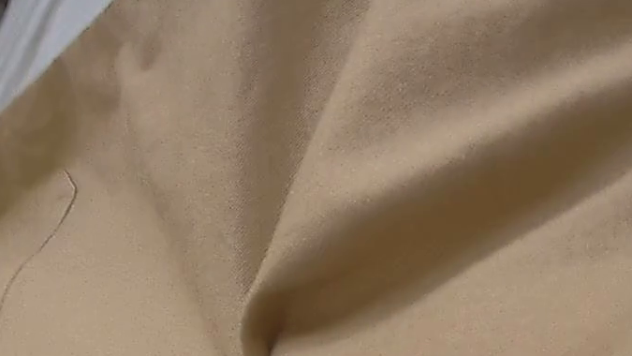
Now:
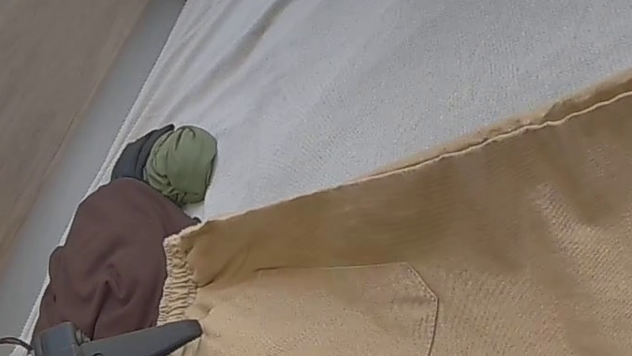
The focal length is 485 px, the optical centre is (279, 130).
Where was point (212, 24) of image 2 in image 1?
[13, 42]
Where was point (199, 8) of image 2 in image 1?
[9, 30]
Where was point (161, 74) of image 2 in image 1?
out of view
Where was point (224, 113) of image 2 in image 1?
hidden
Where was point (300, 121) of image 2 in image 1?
hidden
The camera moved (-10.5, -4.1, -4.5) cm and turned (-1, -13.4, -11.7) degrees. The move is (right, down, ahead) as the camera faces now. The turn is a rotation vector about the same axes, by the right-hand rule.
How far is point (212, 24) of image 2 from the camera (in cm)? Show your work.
Match in image 1: (13, 42)
Lens distortion: too large to triangulate
Estimated depth ~ 90.6 cm
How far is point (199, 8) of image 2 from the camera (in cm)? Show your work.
Match in image 1: (9, 30)
Lens distortion: too large to triangulate
Estimated depth ~ 108.7 cm
